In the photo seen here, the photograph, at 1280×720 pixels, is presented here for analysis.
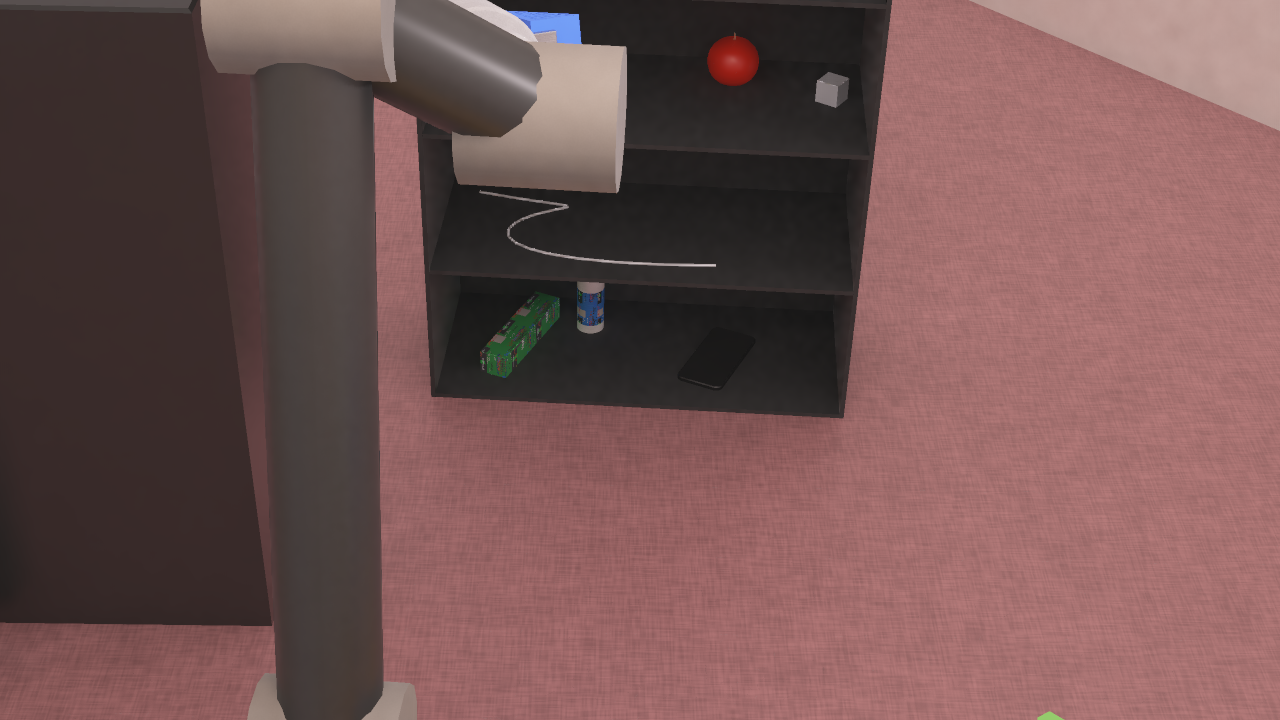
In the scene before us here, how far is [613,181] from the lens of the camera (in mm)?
883

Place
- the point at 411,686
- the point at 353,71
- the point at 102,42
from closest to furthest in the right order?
the point at 353,71 → the point at 411,686 → the point at 102,42

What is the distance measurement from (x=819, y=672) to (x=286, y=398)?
1589 mm

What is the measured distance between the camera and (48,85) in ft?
6.31

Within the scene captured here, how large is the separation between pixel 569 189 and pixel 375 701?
0.970 feet

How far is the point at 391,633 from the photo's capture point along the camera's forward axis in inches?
94.25

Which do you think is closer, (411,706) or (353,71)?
(353,71)

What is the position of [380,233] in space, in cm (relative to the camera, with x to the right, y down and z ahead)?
(-47.1, -23.0, 322.2)

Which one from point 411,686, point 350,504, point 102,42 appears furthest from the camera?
point 102,42

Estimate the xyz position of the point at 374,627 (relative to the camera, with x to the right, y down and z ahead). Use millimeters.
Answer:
(-140, 141, 938)

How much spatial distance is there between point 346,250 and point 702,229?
197.8cm

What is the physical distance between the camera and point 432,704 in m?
2.29

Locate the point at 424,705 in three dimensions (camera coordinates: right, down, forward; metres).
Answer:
(-0.278, 0.445, 2.289)

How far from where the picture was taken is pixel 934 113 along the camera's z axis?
365.7cm

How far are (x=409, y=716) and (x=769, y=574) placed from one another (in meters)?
1.56

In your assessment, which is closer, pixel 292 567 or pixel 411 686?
pixel 292 567

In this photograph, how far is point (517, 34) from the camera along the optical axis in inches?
37.91

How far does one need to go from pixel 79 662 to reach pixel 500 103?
170.5cm

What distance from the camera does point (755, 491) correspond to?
2.66 m

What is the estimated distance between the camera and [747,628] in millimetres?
2419

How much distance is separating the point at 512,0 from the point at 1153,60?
1677mm

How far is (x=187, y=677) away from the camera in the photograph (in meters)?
2.32
